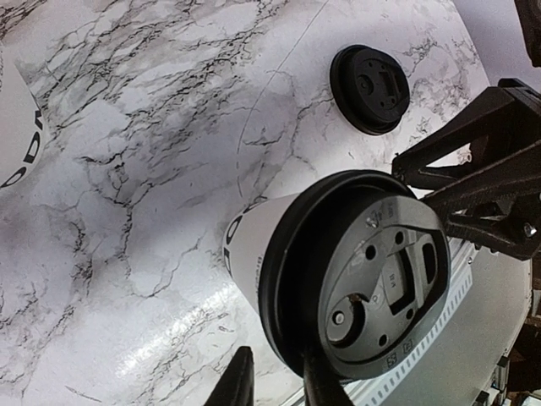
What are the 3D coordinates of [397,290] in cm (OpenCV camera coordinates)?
(4.6, 3.1, 9.7)

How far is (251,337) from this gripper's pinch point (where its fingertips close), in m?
0.118

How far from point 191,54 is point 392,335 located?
20.5cm

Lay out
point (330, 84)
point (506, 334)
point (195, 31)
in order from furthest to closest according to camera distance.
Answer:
point (506, 334) → point (330, 84) → point (195, 31)

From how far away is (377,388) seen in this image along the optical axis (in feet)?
0.887

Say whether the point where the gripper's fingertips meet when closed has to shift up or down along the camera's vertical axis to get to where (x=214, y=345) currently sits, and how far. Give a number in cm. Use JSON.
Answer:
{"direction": "down", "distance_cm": 4.7}

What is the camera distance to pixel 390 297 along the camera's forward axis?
0.095 metres

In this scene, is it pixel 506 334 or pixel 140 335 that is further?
pixel 506 334

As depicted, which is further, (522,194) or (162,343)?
(162,343)

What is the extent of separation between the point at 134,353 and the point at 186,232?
94 millimetres

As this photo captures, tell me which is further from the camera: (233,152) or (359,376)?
(233,152)

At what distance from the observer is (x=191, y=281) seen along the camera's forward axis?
0.597 ft

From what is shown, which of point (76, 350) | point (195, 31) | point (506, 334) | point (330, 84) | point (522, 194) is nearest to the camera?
point (522, 194)

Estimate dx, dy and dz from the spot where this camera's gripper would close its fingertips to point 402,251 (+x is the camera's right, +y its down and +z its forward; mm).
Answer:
(46, -37, 4)

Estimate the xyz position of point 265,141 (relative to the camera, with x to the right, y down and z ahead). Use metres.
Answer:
(-0.008, -0.048, 0.202)

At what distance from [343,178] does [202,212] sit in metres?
0.116

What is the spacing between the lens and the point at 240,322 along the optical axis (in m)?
0.197

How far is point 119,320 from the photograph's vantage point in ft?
0.526

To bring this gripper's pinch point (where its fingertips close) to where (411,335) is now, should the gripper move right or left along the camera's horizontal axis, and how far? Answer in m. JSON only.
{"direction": "right", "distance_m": 0.054}

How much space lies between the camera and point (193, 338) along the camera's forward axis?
18.2 cm

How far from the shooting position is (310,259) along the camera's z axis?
8.3cm

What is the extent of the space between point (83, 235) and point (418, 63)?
1.228 ft

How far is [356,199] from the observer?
8.9 centimetres

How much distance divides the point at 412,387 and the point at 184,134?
40.1cm

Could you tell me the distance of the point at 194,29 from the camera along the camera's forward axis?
0.575 ft

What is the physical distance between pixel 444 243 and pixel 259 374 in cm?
17.7

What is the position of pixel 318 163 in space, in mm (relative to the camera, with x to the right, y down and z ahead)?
(34, -35, 222)
